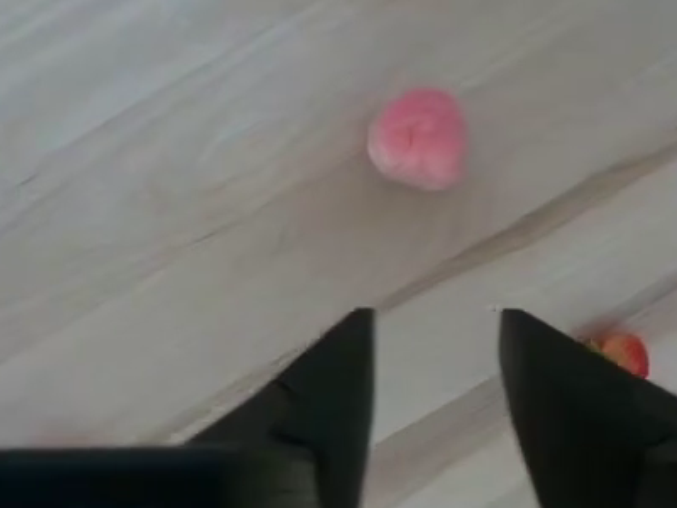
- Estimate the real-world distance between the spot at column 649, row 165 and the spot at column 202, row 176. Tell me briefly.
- I get 15.0 cm.
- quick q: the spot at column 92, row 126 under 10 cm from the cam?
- no
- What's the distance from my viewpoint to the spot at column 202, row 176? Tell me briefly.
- Estimated at 17.7 cm.
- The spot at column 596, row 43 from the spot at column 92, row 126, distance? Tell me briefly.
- That's roughly 16.1 cm.
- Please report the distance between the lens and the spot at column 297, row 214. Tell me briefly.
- I'd say 18.0 cm.
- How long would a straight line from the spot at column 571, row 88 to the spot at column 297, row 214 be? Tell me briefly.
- Estimated: 9.9 cm.
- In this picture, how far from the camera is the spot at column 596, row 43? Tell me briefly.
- Depth: 16.9 cm.
